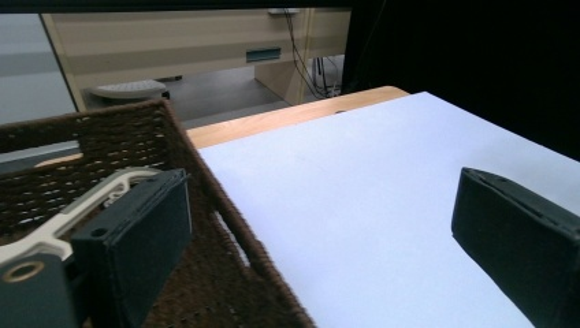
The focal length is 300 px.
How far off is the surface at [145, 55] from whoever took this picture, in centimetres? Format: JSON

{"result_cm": 130.8}

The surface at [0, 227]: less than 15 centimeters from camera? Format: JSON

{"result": false}

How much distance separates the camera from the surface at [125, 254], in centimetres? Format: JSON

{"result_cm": 6.2}

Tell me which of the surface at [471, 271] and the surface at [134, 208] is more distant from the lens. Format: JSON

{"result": "surface at [471, 271]"}

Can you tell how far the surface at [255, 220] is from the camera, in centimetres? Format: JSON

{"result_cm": 35.6}

